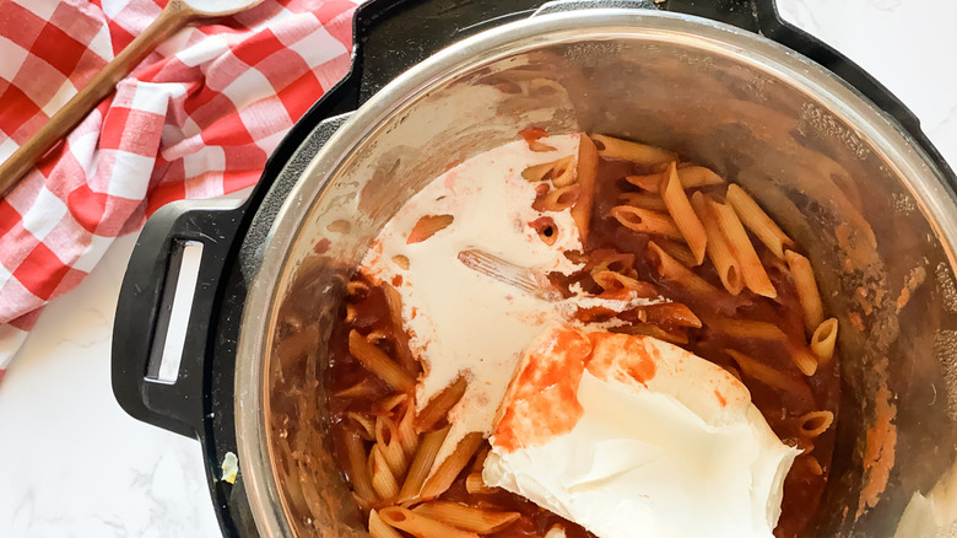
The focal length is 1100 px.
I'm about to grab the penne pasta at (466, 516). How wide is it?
Just about 1.0 cm.
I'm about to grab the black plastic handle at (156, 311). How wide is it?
Just about 3.3 cm.
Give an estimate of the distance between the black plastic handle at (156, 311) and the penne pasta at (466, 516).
I get 14.6 cm.
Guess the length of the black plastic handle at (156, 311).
It's 8.0 cm long.
